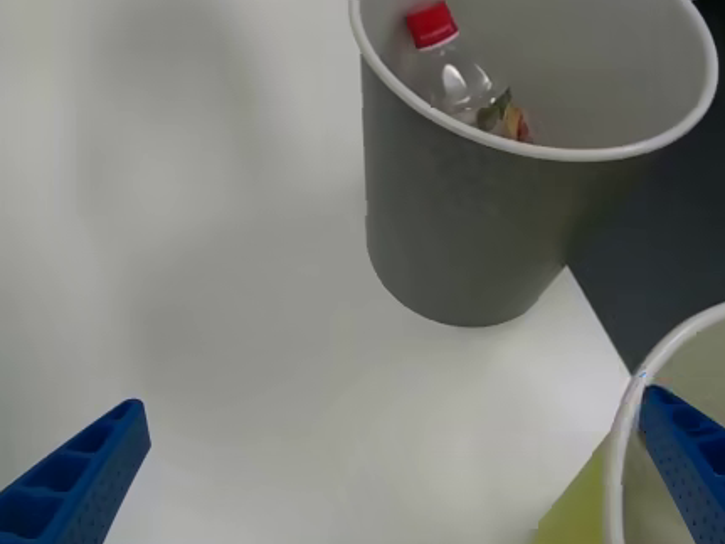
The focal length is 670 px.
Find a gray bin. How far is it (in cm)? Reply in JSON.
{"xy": [597, 56], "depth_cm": 46.4}
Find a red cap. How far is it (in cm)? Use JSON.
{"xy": [429, 22], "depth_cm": 43.1}
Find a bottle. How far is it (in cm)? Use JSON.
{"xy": [441, 68], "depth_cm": 43.7}
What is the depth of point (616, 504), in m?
0.22
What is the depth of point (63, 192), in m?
0.54
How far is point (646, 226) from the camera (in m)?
1.51
